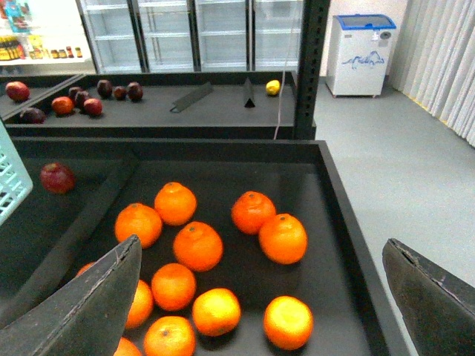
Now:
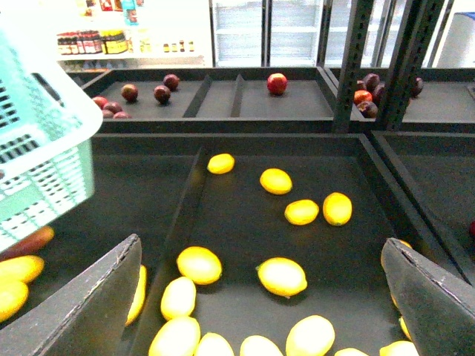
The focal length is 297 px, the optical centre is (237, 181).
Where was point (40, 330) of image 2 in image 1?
on the gripper
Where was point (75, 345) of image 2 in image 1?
on the gripper
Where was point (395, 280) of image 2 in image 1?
on the gripper
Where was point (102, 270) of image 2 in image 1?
on the gripper
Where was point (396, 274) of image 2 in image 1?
on the gripper
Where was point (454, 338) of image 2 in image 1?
on the gripper
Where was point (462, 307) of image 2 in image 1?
on the gripper
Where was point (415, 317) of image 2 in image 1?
on the gripper
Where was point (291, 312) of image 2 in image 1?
hidden
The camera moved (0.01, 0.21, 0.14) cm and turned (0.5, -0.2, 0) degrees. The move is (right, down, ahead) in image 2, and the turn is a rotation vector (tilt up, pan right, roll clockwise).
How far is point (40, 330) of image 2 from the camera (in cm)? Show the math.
Same point in image 1: it moves with the camera, so can't triangulate
Estimated depth ≈ 6.1 cm
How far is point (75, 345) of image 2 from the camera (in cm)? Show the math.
Same point in image 1: it moves with the camera, so can't triangulate
Estimated depth ≈ 6.5 cm
